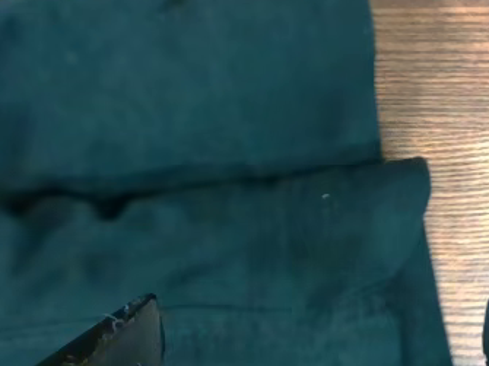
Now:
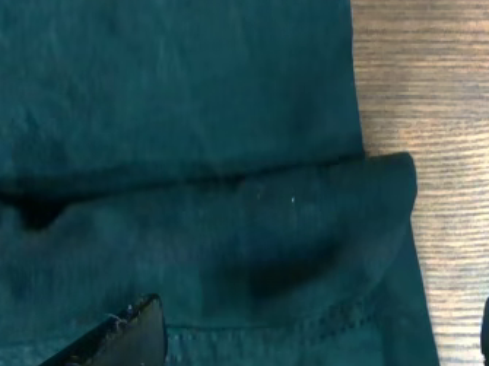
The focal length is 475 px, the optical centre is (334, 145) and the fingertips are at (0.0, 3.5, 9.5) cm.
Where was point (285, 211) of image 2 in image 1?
[317, 207]
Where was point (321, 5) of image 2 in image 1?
[348, 31]
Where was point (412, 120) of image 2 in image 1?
[424, 130]
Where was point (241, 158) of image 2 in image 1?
[278, 161]
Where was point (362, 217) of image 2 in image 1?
[382, 215]
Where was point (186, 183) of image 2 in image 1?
[232, 182]
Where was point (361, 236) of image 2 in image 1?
[381, 232]
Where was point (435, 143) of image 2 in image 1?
[445, 150]
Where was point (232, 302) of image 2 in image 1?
[271, 286]
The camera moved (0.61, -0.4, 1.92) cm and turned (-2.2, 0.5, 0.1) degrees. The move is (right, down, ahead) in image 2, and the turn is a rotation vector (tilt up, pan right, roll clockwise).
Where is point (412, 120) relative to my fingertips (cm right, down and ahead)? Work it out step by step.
In image 1: (424, 130)
Lens distortion: small
With the camera's turn undone = (424, 130) rotated by (2.2, -0.5, -0.1) degrees = (420, 112)
Parallax in x = 420 − 412 = 8 px, too small to triangulate
Depth by eye ≈ 15.3 cm
Right of the camera = (x − centre x) × depth / focal length = (412 − 334) × 15.3 / 475 = 2.5 cm
Down from the camera = (y − centre y) × depth / focal length = (120 − 145) × 15.3 / 475 = -0.8 cm
Offset = (right, down, depth) − fingertips = (2.5, -0.8, 15.3) − (0.0, 3.5, 9.5) = (2.5, -4.3, 5.8) cm
Is that point where the fingertips would close? no
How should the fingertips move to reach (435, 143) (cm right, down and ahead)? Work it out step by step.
In image 1: (445, 150)
Lens distortion: small
With the camera's turn undone = (445, 150) rotated by (2.2, -0.5, -0.1) degrees = (441, 132)
Parallax in y = 132 − 143 = -11 px
Pixels from centre = 132 − 145 = -13 px
Depth = (focal length × move down − pixels from centre × move ahead) / parallax = (475 × (-0.4) − (-13) × 1.92) / (-11) = (-190 − (-24.96)) / (-11) = -165.04 / (-11) = 15.0 cm
Right of the camera = (x − centre x) × depth / focal length = (435 − 334) × 15.0 / 475 = 3.2 cm
Down from the camera = (y − centre y) × depth / focal length = (143 − 145) × 15.0 / 475 = -0.1 cm
Offset = (right, down, depth) − fingertips = (3.2, -0.1, 15.0) − (0.0, 3.5, 9.5) = (3.2, -3.6, 5.5) cm
Is that point where the fingertips would close? no
